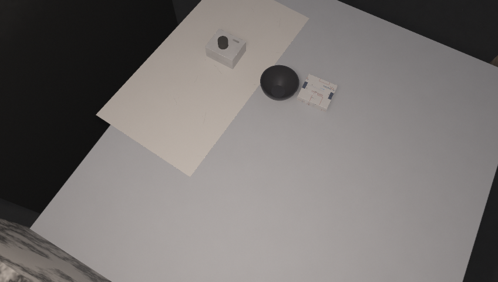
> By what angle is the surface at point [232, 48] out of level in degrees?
0 deg
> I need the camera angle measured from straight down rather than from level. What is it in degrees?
23 deg
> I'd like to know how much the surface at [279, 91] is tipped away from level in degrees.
0 deg
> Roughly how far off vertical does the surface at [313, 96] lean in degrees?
90 deg
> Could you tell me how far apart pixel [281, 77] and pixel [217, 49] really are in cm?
19.4 cm
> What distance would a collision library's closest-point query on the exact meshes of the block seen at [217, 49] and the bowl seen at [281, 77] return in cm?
9.4 cm
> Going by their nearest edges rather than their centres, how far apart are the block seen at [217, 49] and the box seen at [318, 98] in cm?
19.6 cm
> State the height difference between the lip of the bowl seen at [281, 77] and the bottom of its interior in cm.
5.0 cm
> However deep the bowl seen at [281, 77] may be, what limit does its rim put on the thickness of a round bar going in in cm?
9.7 cm
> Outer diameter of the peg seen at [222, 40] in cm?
2.9 cm
